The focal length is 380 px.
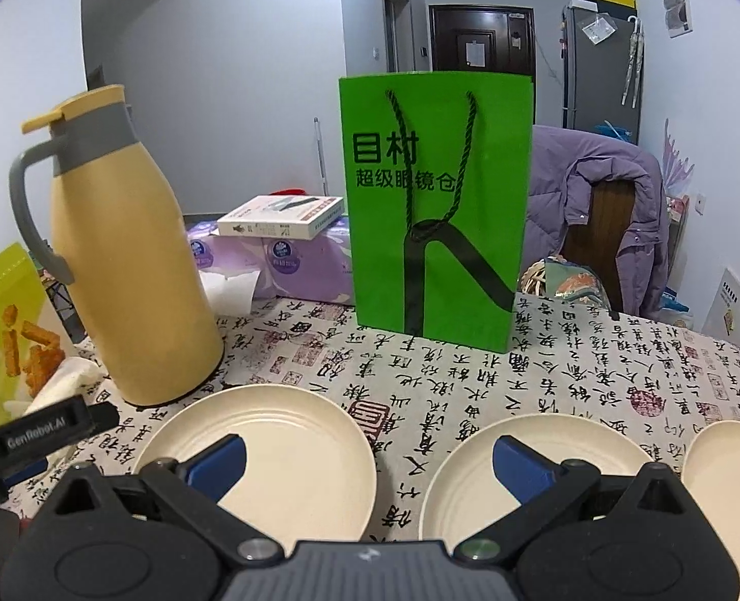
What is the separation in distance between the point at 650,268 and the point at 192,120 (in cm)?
346.6

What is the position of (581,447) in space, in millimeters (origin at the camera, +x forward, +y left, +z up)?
(267, -180, -119)

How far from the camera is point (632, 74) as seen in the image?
6.120 ft

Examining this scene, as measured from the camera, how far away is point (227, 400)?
32.5 centimetres

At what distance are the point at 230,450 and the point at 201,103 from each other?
136.92 inches

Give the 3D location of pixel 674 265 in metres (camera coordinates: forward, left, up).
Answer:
(1.460, -1.537, 0.240)

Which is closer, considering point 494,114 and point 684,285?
point 494,114

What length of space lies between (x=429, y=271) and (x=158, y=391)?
308 millimetres

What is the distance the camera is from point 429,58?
3931mm

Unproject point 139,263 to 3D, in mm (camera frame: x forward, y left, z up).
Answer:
(293, 204, 39)

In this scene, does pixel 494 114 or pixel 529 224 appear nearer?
pixel 494 114

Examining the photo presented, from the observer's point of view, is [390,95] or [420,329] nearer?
[390,95]

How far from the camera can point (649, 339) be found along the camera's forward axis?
39.1 cm

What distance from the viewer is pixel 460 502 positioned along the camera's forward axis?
0.246 m

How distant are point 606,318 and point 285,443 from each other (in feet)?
1.384

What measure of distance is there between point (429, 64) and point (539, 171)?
4023 mm

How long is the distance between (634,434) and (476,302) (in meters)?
0.209

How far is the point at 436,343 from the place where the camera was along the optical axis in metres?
0.413

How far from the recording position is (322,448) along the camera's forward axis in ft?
0.974

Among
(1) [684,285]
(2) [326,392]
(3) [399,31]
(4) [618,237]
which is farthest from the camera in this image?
(3) [399,31]

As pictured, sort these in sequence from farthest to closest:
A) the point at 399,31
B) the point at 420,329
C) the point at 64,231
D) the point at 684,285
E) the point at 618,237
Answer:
the point at 399,31
the point at 684,285
the point at 618,237
the point at 420,329
the point at 64,231

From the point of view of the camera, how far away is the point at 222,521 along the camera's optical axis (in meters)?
0.061

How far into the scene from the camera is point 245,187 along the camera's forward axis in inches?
119.92
